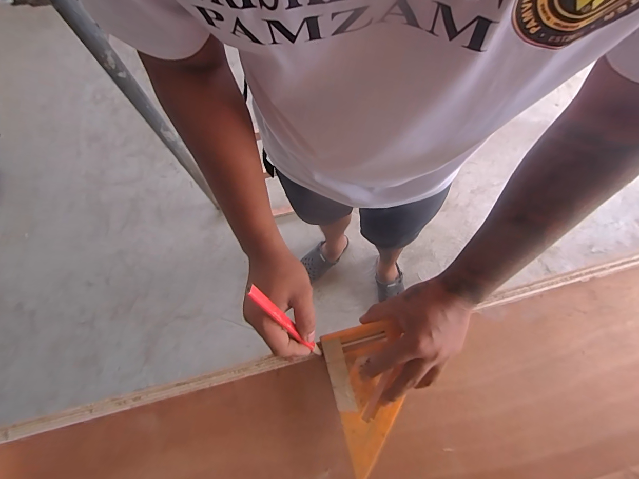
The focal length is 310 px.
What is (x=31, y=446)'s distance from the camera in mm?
409

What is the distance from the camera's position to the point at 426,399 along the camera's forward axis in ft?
1.433

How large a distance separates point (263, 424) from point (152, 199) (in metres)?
1.279

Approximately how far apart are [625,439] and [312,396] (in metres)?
0.418

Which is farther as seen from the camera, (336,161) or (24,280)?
(24,280)

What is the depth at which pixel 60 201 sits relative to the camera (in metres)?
1.407

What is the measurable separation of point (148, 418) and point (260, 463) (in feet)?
0.530

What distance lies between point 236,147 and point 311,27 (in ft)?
0.601

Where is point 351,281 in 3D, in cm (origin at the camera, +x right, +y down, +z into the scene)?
(13.9, 18.0, 134.7)

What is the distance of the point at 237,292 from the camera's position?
131.1 centimetres

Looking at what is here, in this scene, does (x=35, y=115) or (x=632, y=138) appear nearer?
(x=632, y=138)

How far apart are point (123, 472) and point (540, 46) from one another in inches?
23.93

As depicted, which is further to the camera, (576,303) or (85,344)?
(85,344)

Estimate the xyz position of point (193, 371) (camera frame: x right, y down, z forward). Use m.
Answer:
(-0.469, 0.490, 1.166)

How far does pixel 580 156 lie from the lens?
0.959 ft

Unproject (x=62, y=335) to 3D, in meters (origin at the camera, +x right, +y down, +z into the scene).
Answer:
(-1.048, 0.390, 1.280)

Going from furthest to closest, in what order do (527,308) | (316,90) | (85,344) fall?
(85,344), (527,308), (316,90)

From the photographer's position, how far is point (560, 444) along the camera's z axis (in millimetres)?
419

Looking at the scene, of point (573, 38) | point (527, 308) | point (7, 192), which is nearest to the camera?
point (573, 38)

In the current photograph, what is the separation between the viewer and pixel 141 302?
4.305 feet

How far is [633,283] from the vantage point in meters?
0.474

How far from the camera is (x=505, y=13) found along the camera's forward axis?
173 millimetres

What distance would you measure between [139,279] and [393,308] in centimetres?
127.9
